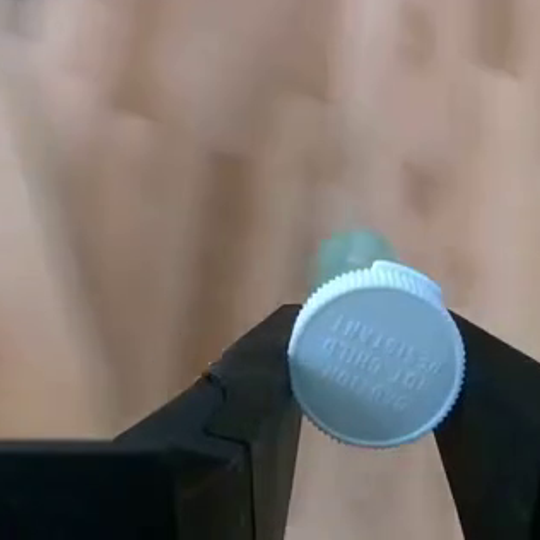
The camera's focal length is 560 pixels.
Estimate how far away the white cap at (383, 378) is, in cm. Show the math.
Real span ≈ 2.8 cm
Edge pixels: (338, 278), (411, 439)
Span in the image = √((411 - 338)² + (439 - 278)²) = 177 px
Depth = focal length × real span / span in the image = 560 × 2.8 / 177 = 8.9 cm
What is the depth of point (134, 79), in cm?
23.5
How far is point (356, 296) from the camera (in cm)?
8.3
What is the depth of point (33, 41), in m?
0.231
